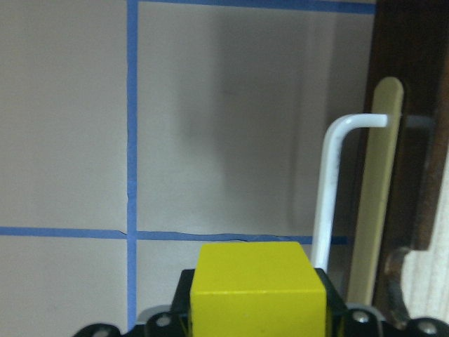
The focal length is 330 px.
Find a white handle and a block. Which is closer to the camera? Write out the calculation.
White handle: pixel (346, 123), depth ≈ 18.3 cm
Block: pixel (261, 289), depth ≈ 12.0 cm
Comparison: 12.0 < 18.3
Closer to the camera: block
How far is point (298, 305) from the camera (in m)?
0.119
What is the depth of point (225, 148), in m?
0.338
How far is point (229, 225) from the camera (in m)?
0.354
